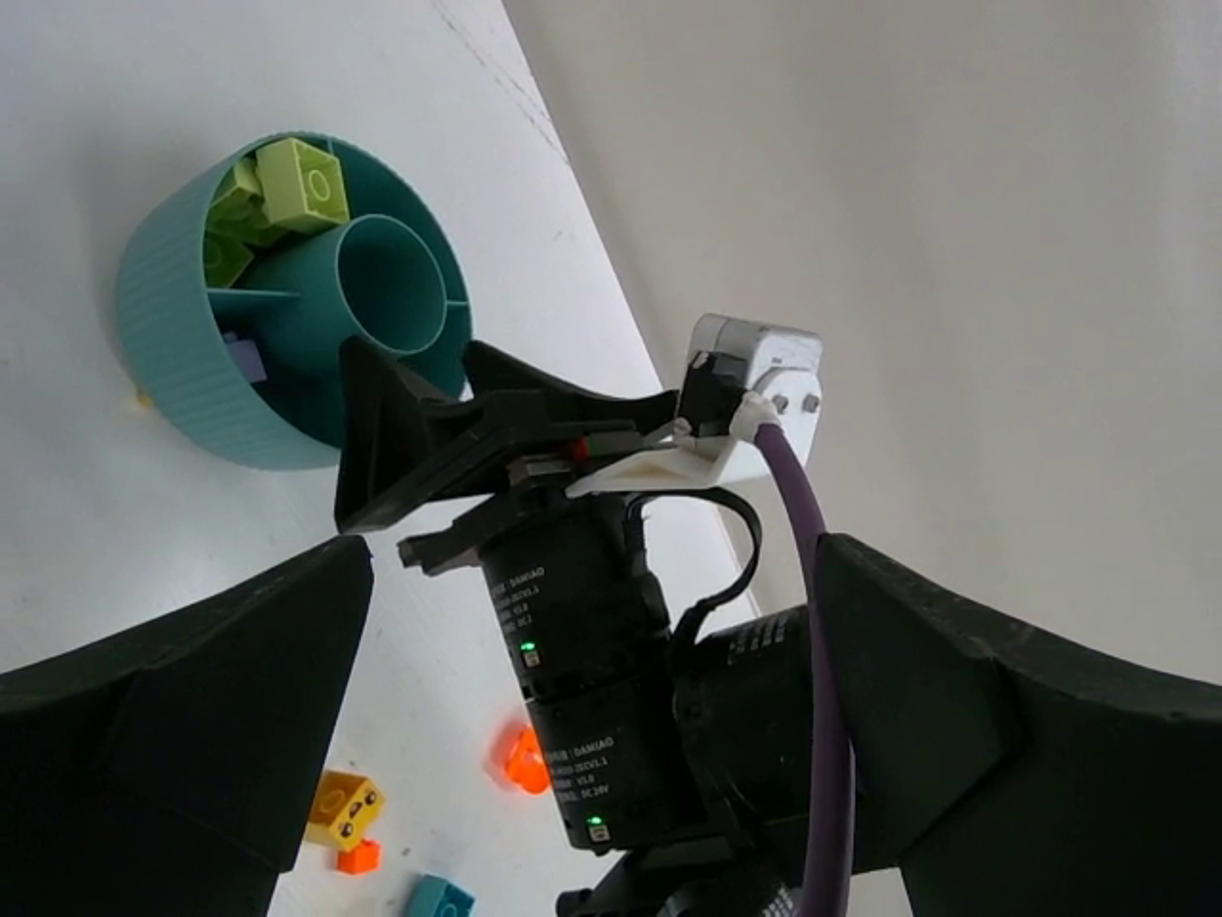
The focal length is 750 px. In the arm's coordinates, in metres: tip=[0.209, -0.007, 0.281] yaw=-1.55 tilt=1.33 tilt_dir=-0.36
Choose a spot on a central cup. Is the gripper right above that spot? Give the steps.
Central cup: pixel (363, 277)
Going straight down, the gripper lands at: (25, 600)
Error right in the image ≈ 0.097 m
Error up in the image ≈ 0.163 m
Image right, in the arm's axes = (cos(yaw), sin(yaw)) = (cos(-1.55), sin(-1.55)) = (0.021, -1.000)
Image up, in the arm's axes = (-sin(yaw), cos(yaw)) = (1.000, 0.021)
Move = error right × image right + error up × image up = 0.097 × (0.021, -1.000) + 0.163 × (1.000, 0.021) = (0.165, -0.094) m
New position = tip + move = (0.209, -0.007) + (0.165, -0.094) = (0.374, -0.101) m
Length of the move = √(0.165² + (-0.094)²) = 0.190 m
Lined up (within 0.02 m)? 0.190 ≥ 0.02, so no
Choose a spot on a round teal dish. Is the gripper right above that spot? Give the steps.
Round teal dish: pixel (281, 425)
Going straight down, the gripper lands at: (25, 600)
Error right in the image ≈ 0.053 m
Error up in the image ≈ 0.072 m
Image right, in the arm's axes = (cos(yaw), sin(yaw)) = (cos(-1.55), sin(-1.55)) = (0.021, -1.000)
Image up, in the arm's axes = (-sin(yaw), cos(yaw)) = (1.000, 0.021)
Move = error right × image right + error up × image up = 0.053 × (0.021, -1.000) + 0.072 × (1.000, 0.021) = (0.073, -0.051) m
New position = tip + move = (0.209, -0.007) + (0.073, -0.051) = (0.282, -0.058) m
Length of the move = √(0.073² + (-0.051)²) = 0.089 m
Lined up (within 0.02 m)? 0.089 ≥ 0.02, so no
